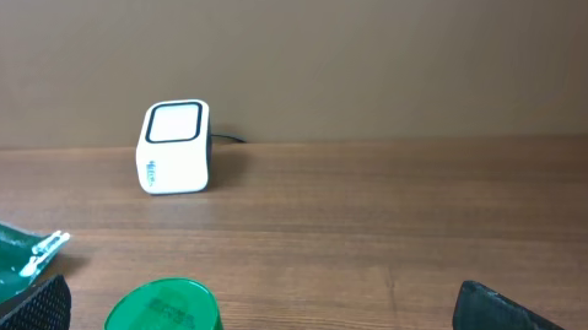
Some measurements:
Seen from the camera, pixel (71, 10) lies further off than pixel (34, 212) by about 0.078 m.
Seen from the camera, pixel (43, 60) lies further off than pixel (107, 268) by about 0.207 m.
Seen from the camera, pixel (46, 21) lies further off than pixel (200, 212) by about 0.093 m.
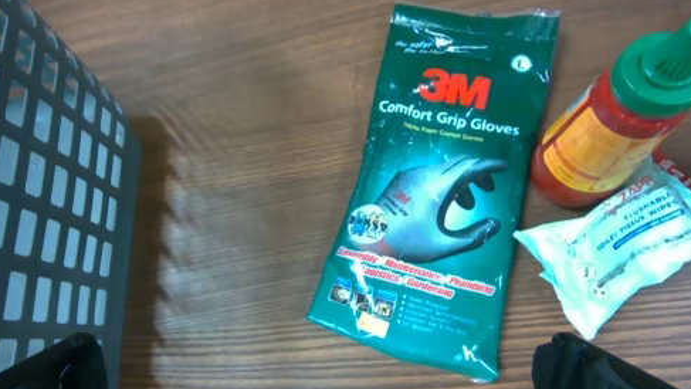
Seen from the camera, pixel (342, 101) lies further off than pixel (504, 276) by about 0.080 m.
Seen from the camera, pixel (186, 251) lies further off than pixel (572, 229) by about 0.071 m.
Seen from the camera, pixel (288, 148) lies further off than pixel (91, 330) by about 0.086 m.
